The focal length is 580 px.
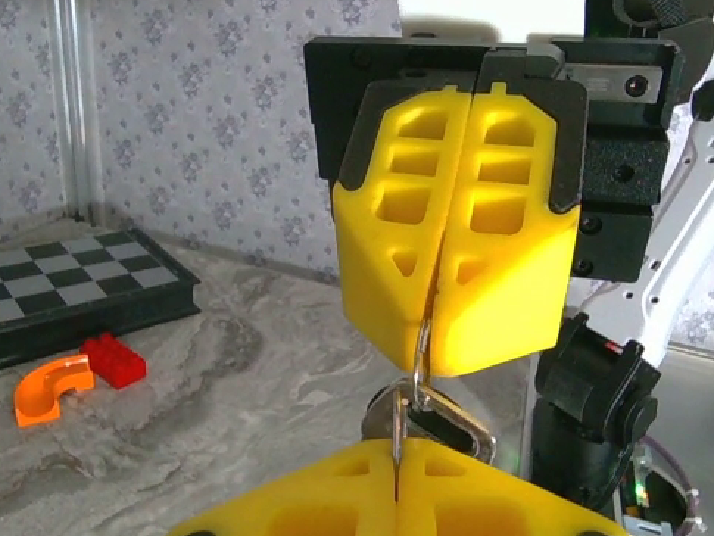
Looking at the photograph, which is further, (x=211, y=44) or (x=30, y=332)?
(x=211, y=44)

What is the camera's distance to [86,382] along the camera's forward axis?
0.548 metres

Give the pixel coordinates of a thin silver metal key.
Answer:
(395, 438)

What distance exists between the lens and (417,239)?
11.0cm

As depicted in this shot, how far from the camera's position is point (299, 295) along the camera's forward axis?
75.5 centimetres

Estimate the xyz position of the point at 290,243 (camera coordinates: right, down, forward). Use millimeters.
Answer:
(-99, -37, 882)

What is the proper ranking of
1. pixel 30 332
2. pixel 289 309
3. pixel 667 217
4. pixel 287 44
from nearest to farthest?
1. pixel 667 217
2. pixel 30 332
3. pixel 289 309
4. pixel 287 44

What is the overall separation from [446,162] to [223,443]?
1.456ft

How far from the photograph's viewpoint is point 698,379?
673mm

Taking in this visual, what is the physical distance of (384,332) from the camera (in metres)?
0.113

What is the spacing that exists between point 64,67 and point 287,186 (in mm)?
368

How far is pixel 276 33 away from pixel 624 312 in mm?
577

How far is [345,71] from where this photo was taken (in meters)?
0.158

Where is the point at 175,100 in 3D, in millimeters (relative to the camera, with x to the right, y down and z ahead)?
(-264, -244, 852)

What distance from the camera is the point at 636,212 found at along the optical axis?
15.7cm

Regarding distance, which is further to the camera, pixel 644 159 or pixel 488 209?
pixel 644 159

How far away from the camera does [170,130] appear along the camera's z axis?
874 mm

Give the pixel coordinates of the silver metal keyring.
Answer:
(461, 421)

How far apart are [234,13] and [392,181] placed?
751 millimetres
